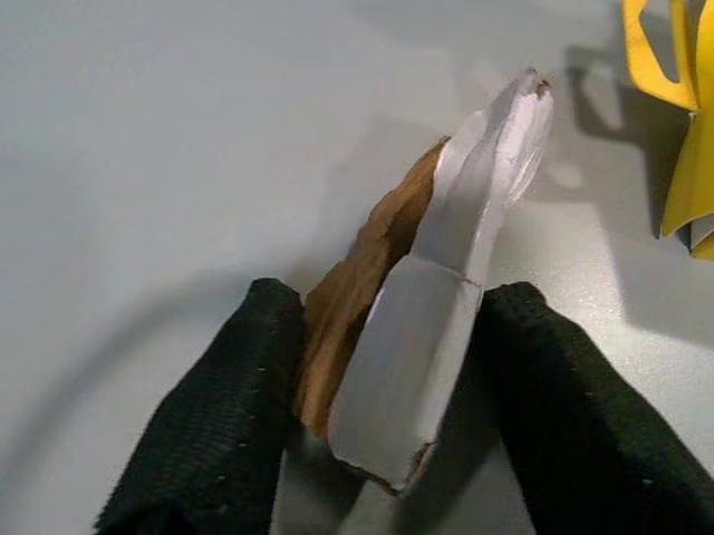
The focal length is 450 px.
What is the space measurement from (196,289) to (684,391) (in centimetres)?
11.3

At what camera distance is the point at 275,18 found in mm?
137

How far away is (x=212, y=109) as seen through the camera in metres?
0.126

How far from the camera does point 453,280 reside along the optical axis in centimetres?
8.8

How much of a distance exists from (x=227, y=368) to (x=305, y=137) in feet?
0.247

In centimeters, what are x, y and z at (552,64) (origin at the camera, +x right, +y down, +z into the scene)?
(5.6, -5.7, 13.0)

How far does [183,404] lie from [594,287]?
0.095m

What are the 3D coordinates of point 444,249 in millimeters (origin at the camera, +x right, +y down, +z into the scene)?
(18, -2, 93)

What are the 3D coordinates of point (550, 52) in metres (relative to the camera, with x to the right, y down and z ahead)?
(0.056, -0.061, 0.132)

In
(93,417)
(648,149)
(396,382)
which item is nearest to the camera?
(396,382)

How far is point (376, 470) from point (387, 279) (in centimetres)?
3.5

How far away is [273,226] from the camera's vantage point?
0.115m

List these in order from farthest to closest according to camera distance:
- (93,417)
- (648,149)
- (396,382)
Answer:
(648,149), (93,417), (396,382)

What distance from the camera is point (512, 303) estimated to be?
0.081 metres

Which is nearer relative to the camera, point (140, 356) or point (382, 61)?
point (140, 356)

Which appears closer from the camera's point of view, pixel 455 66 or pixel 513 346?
pixel 513 346

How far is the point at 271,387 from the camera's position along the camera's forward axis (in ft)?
0.224

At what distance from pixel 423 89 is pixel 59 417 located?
12.0 cm

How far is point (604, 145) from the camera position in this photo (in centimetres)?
12.1

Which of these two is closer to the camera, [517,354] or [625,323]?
[517,354]

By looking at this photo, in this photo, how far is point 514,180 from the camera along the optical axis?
8.6cm

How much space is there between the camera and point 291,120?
12.5 centimetres

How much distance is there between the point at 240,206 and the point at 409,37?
71mm
